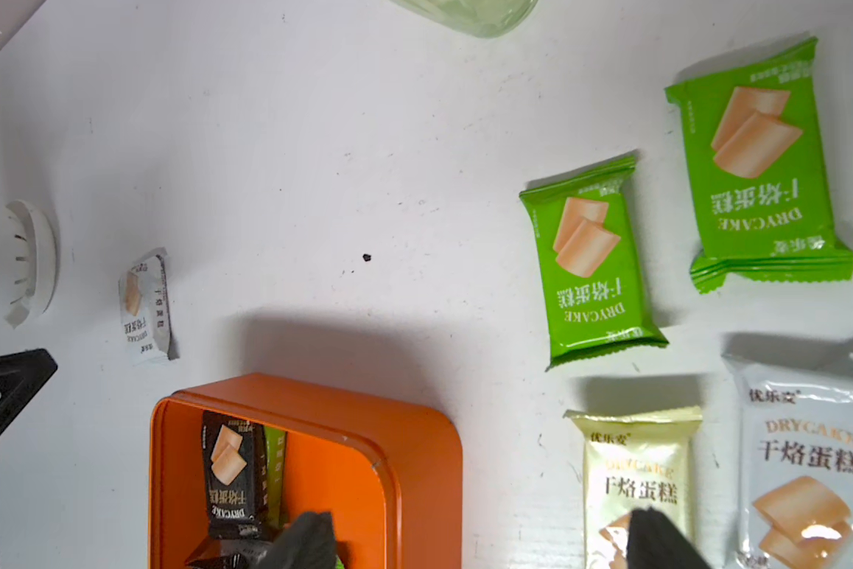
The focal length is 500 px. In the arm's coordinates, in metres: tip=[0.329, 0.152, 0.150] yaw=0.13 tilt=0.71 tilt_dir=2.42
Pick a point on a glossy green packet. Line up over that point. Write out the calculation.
Glossy green packet: pixel (756, 163)
Spot straight below the gripper: (633, 391)
Offset right in the image ≈ 0.048 m
Offset up in the image ≈ 0.087 m
Image right, in the arm's axes = (cos(yaw), sin(yaw)) = (cos(0.13), sin(0.13)) = (0.992, 0.130)
Image up, in the arm's axes = (-sin(yaw), cos(yaw)) = (-0.130, 0.992)
Move = offset right × image right + offset up × image up = 0.048 × (0.992, 0.130) + 0.087 × (-0.130, 0.992) = (0.036, 0.093) m
New position = tip + move = (0.329, 0.152) + (0.036, 0.093) = (0.365, 0.245) m
Distance to move = √(0.036² + 0.093²) = 0.100 m
Lined up before the move (within 0.02 m)? 0.100 ≥ 0.02, so no
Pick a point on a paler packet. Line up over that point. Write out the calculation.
Paler packet: pixel (809, 544)
Spot straight below the gripper: (633, 391)
Offset right in the image ≈ 0.062 m
Offset up in the image ≈ -0.040 m
Image right, in the arm's axes = (cos(yaw), sin(yaw)) = (cos(0.13), sin(0.13)) = (0.992, 0.130)
Image up, in the arm's axes = (-sin(yaw), cos(yaw)) = (-0.130, 0.992)
Move = offset right × image right + offset up × image up = 0.062 × (0.992, 0.130) + (-0.040) × (-0.130, 0.992) = (0.067, -0.032) m
New position = tip + move = (0.329, 0.152) + (0.067, -0.032) = (0.396, 0.120) m
Distance to move = √(0.067² + (-0.032)²) = 0.074 m
Lined up before the move (within 0.02 m)? 0.074 ≥ 0.02, so no
